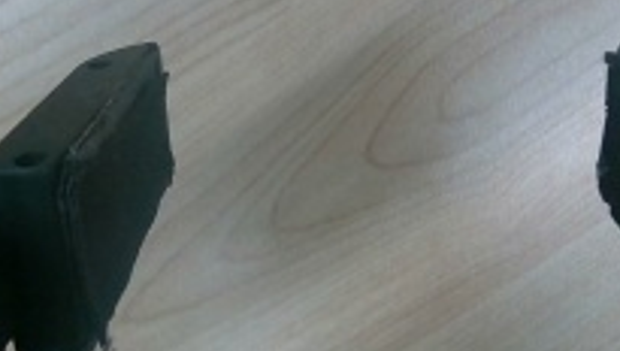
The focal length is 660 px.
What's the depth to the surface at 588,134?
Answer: roughly 16.7 centimeters
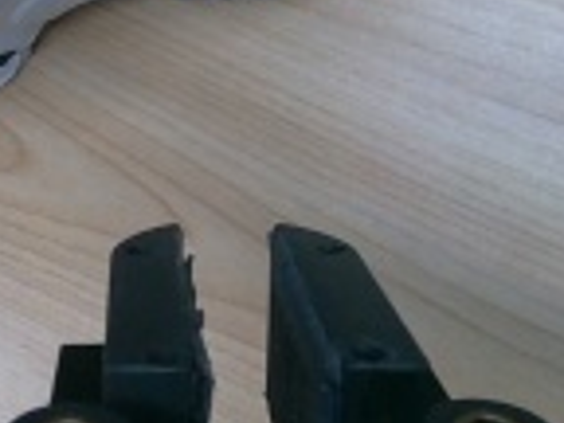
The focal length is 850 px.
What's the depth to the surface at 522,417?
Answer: roughly 7.5 centimeters
